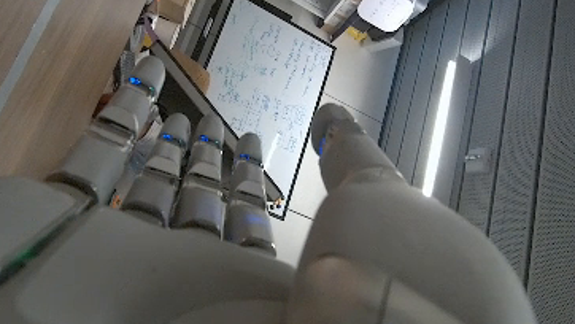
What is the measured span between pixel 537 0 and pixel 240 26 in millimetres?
1662

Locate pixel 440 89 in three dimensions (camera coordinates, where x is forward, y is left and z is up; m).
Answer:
(2.372, -1.008, 0.447)

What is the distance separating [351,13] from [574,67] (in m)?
1.389

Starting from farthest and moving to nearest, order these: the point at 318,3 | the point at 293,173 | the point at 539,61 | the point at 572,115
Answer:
the point at 318,3
the point at 293,173
the point at 539,61
the point at 572,115

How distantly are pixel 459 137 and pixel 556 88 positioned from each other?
528 mm

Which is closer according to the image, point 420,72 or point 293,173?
point 293,173

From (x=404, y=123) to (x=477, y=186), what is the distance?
2.865 ft

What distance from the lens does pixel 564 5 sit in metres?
1.724

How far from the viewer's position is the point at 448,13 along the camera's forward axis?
2.585 metres

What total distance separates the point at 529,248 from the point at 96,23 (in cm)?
172.0

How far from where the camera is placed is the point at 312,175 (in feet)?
8.539

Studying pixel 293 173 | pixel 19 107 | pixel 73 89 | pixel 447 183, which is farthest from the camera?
pixel 293 173

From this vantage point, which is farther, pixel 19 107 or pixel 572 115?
pixel 572 115

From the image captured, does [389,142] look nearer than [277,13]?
No

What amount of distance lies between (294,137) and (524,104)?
125.2 cm

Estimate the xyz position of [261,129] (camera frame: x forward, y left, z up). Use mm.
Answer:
(2258, 175, 197)

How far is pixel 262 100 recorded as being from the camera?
89.75 inches

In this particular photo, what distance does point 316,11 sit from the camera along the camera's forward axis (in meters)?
2.608

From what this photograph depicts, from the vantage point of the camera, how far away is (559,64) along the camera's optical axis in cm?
164.7

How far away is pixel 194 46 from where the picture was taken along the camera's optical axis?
2170mm

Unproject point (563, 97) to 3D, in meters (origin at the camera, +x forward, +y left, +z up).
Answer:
(1.585, -1.192, 0.262)

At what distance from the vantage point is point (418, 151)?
237.8 cm

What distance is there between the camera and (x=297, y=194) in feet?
8.375
